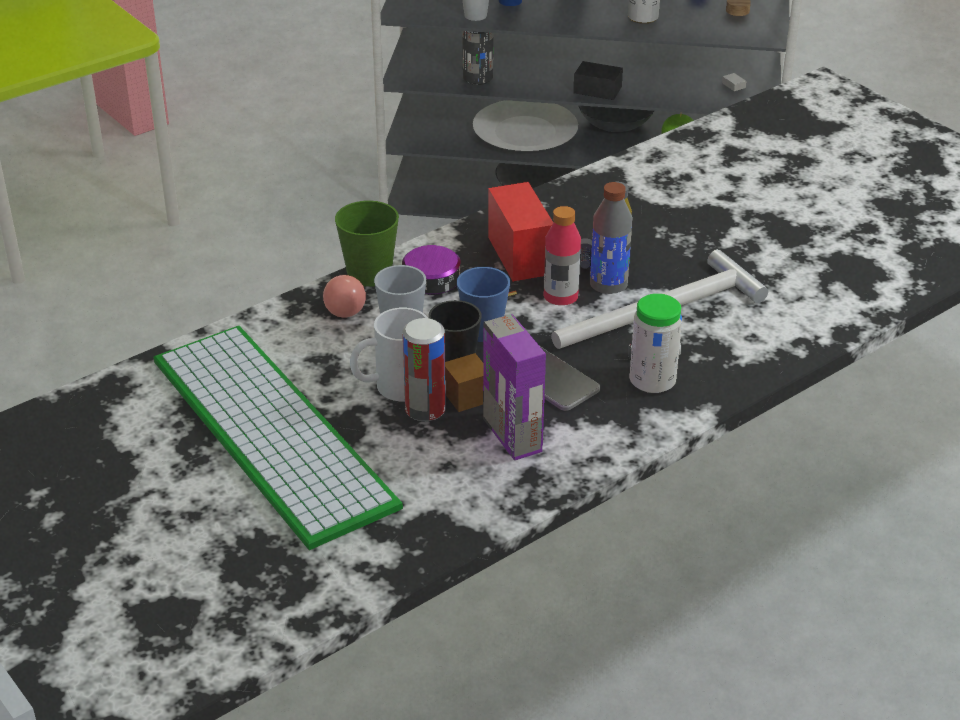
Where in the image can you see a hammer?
(683, 293)

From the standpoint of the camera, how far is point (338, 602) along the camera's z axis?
1.830m

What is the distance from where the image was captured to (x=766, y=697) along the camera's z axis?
2.570 m

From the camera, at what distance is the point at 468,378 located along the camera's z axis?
2.078 metres

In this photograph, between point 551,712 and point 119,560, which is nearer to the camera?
point 119,560

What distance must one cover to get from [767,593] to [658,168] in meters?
0.758

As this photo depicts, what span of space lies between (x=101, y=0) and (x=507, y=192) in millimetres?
1560

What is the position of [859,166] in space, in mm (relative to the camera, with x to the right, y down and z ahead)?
(615, -313, 2594)

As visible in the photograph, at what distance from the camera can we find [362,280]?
231.7 cm

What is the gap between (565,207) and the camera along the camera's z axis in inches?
87.82

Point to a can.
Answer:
[435,267]

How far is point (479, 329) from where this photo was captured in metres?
2.203

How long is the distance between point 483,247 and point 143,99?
1.805 meters

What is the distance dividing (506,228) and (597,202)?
0.246m

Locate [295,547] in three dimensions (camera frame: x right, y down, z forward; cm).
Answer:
(-21.9, 22.2, 190.0)

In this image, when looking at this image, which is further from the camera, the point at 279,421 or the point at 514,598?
the point at 514,598

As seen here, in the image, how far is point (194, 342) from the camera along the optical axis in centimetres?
219.4

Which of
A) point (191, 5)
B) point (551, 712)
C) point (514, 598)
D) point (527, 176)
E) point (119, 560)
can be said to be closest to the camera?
point (119, 560)

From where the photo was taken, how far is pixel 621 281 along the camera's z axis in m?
2.304
